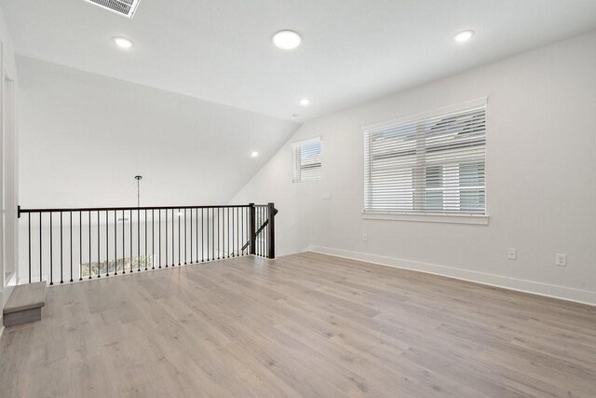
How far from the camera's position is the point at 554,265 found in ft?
9.69

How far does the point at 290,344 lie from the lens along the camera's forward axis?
2.07 metres

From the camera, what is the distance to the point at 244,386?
1610 millimetres

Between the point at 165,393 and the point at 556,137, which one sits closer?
the point at 165,393

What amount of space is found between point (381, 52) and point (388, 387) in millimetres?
3018

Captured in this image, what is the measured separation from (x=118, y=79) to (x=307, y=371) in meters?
4.00

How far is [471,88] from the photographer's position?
3.51 m

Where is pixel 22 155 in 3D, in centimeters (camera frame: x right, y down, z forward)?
(-419, -67, 436)

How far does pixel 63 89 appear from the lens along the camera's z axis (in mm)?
3639

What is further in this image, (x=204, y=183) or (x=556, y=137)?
(x=204, y=183)

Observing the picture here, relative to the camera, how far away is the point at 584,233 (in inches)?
110

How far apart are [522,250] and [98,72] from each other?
534cm

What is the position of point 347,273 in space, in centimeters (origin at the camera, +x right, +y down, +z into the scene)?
(69, 103, 396)

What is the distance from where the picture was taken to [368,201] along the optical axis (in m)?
4.68

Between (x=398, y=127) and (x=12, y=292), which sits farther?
(x=398, y=127)

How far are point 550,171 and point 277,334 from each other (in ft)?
10.5

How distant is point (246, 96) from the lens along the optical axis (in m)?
4.34

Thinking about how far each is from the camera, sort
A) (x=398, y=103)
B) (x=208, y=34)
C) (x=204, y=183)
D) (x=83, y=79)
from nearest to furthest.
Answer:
(x=208, y=34) → (x=83, y=79) → (x=398, y=103) → (x=204, y=183)

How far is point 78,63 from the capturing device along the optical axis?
3.27 metres

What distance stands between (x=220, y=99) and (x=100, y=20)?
2012mm

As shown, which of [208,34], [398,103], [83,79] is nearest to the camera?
[208,34]

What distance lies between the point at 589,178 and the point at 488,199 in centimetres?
87

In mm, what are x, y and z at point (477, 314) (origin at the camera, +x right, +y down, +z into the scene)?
(1605, 1034, 2564)
